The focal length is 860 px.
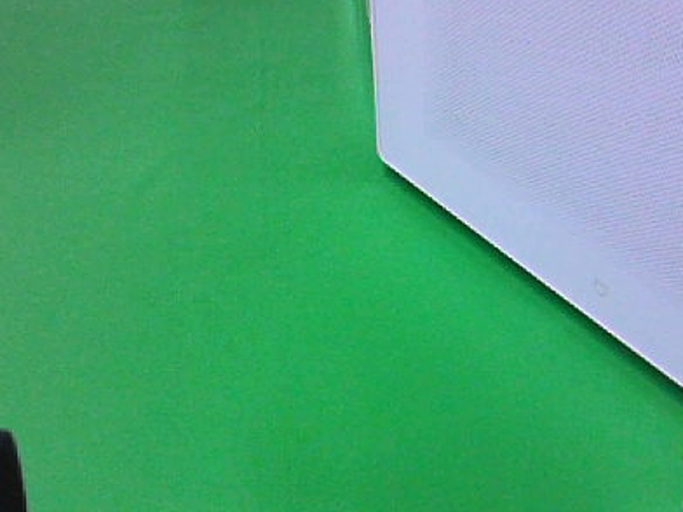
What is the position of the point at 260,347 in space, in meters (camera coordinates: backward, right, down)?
(-0.472, -0.044, 0.050)

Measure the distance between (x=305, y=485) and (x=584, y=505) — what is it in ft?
0.43

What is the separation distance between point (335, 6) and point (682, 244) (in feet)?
1.36

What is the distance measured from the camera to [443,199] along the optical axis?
0.52 m

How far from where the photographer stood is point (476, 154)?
46.6 cm

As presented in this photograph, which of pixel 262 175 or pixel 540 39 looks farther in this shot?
pixel 262 175

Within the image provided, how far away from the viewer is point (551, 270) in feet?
1.52

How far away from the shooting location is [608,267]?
0.42m

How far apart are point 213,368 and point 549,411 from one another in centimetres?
17.8

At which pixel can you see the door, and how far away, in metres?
(676, 112), 0.336 metres

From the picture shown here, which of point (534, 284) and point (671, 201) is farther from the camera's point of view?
point (534, 284)

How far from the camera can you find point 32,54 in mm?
683

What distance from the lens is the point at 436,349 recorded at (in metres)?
0.46

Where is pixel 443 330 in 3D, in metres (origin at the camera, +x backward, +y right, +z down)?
(-0.471, 0.056, 0.041)

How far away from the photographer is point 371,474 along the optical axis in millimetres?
414

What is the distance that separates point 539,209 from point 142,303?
231 millimetres

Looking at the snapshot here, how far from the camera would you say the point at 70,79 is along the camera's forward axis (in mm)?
658

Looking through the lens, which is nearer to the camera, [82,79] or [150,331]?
[150,331]
